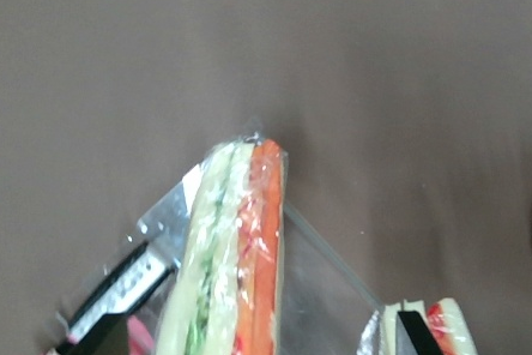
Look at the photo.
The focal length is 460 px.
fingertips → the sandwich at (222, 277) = 0.069 m
